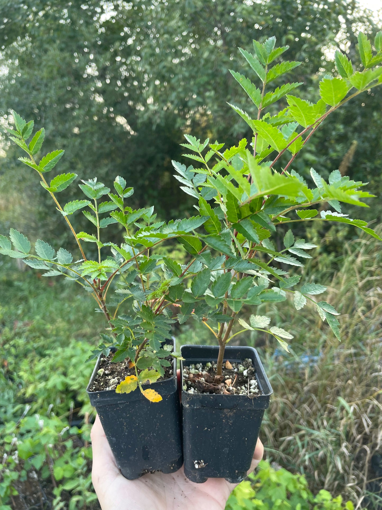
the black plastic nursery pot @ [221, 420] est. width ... 58 millimetres
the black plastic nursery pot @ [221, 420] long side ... 98 millimetres
